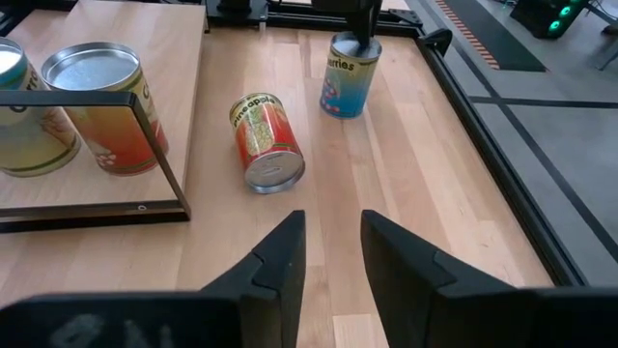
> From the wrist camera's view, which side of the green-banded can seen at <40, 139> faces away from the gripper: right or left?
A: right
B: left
B
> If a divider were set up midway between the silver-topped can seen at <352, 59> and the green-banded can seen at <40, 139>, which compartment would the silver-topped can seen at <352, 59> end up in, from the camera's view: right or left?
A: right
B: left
A
